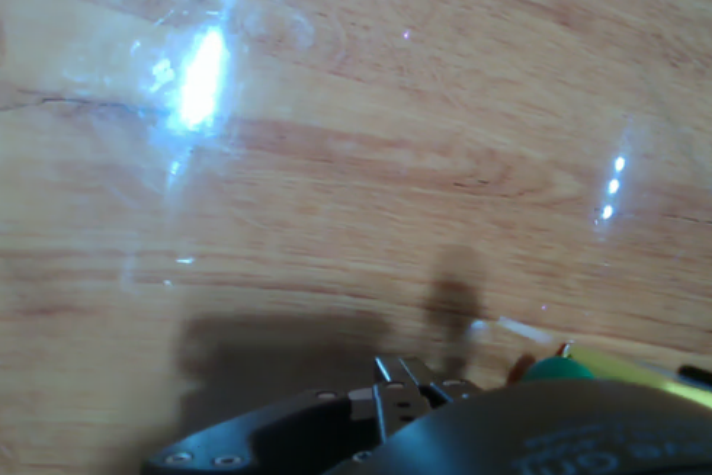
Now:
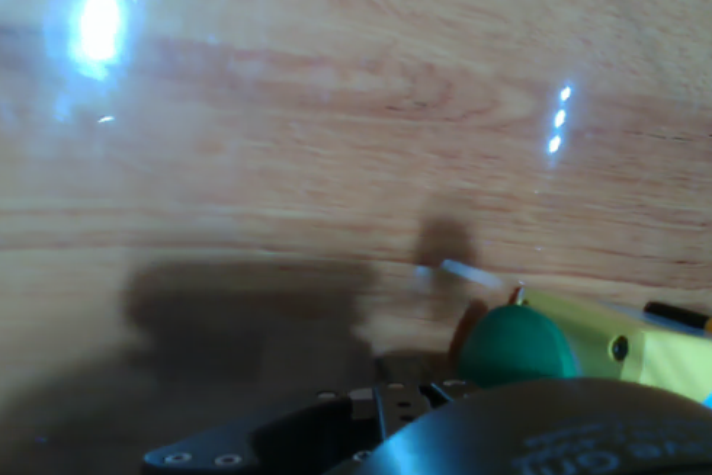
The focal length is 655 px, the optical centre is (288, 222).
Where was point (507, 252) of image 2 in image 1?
[555, 312]
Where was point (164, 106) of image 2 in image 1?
[274, 175]
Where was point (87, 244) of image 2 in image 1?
[205, 282]
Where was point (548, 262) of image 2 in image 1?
[591, 323]
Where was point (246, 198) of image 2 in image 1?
[334, 252]
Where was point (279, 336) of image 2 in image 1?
[355, 370]
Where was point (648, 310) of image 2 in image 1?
[681, 372]
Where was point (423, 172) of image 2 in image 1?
[483, 238]
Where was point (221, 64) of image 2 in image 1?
[321, 143]
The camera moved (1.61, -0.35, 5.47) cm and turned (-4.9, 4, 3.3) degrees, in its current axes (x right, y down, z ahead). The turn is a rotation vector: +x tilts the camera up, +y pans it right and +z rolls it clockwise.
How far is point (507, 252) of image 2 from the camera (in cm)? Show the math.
Match in image 1: (555, 312)
Lens distortion: small
Corrected for the turn = (555, 312) rotated by (4.9, -4, -3.3) degrees = (504, 240)
Disparity in y = 240 − 252 = -12 px
Pixels from centre = 240 − 222 = 18 px
Depth = (focal length × move down − pixels from centre × move ahead) ÷ disparity = (655 × (-0.35) − 18 × 5.47) ÷ (-12) = (-229.25 − 98.46) ÷ (-12) = -327.71 ÷ (-12) = 27.3 cm
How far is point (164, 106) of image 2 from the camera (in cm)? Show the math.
Match in image 1: (274, 175)
Lens distortion: small
Corrected for the turn = (274, 175) rotated by (4.9, -4, -3.3) degrees = (223, 120)
Disparity in x = 223 − 164 = 59 px
Pixels from centre = 223 − 288 = -65 px
Depth = (focal length × move right − pixels from centre × move ahead) ÷ disparity = (655 × 1.61 − (-65) × 5.47) ÷ 59 = (1054.55 − (-355.55)) ÷ 59 = 1410.1 ÷ 59 = 23.9 cm
